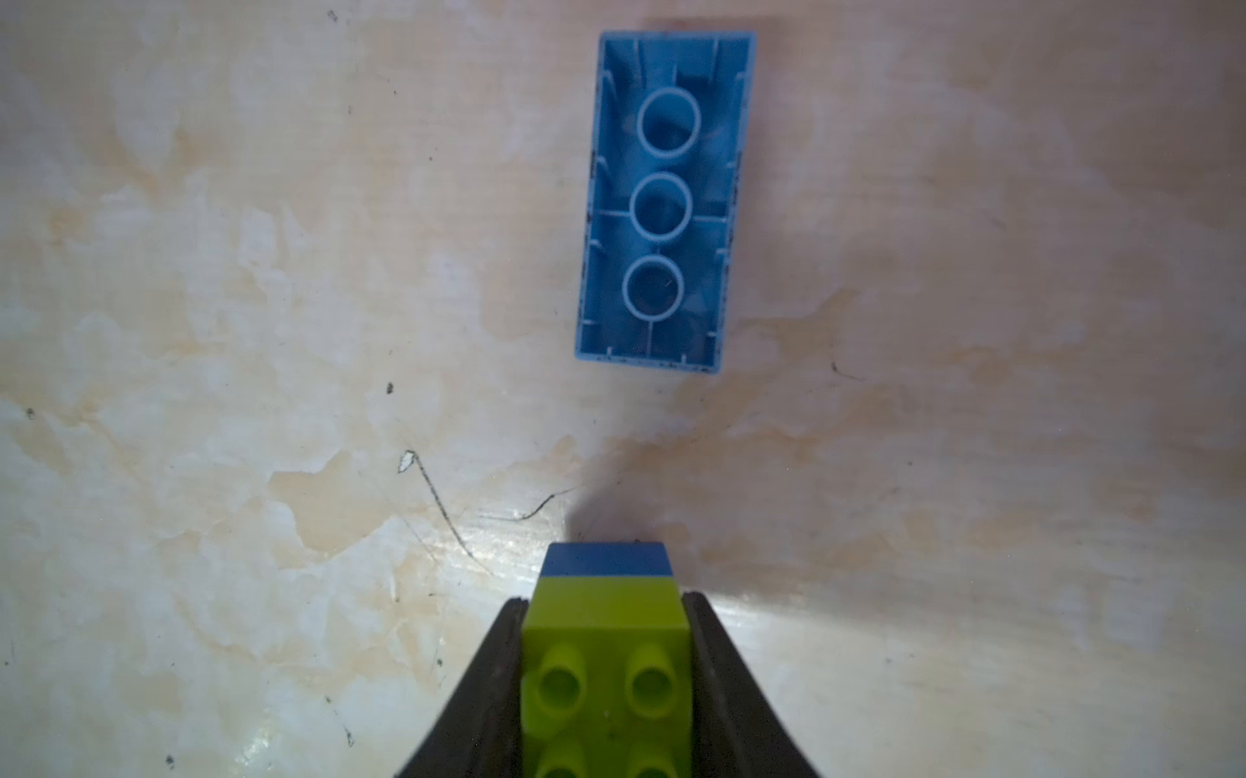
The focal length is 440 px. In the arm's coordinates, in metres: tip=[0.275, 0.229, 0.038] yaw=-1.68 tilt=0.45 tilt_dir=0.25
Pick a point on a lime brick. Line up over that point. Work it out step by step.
Lime brick: pixel (606, 646)
Spot straight below the gripper: (609, 622)
Offset right in the picture ≈ 0.002 m
Offset up in the picture ≈ 0.005 m, ignoring height (the point only appears below the landing spot because of the viewpoint)
Picture right, in the arm's axes = (cos(yaw), sin(yaw)) = (cos(-1.68), sin(-1.68)) = (-0.109, -0.994)
Picture up, in the arm's axes = (-sin(yaw), cos(yaw)) = (0.994, -0.109)
Move = offset right · picture right + offset up · picture up = 0.002 · (-0.109, -0.994) + 0.005 · (0.994, -0.109) = (0.005, -0.003) m
Target = tip + move = (0.275, 0.229) + (0.005, -0.003) = (0.280, 0.226) m
Length of the move = √(0.005² + (-0.003)²) = 0.006 m
Lined up before the move (within 0.02 m)? 0.006 < 0.02, so yes
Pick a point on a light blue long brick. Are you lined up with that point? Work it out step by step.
Light blue long brick: pixel (664, 201)
Spot straight below the gripper: (609, 622)
Offset right in the picture ≈ 0.011 m
Offset up in the picture ≈ 0.087 m
Picture right, in the arm's axes = (cos(yaw), sin(yaw)) = (cos(-1.68), sin(-1.68)) = (-0.109, -0.994)
Picture up, in the arm's axes = (-sin(yaw), cos(yaw)) = (0.994, -0.109)
Move = offset right · picture right + offset up · picture up = 0.011 · (-0.109, -0.994) + 0.087 · (0.994, -0.109) = (0.085, -0.020) m
Target = tip + move = (0.275, 0.229) + (0.085, -0.020) = (0.360, 0.209) m
Length of the move = √(0.085² + (-0.020)²) = 0.087 m
Lined up (within 0.02 m)? 0.087 ≥ 0.02, so no
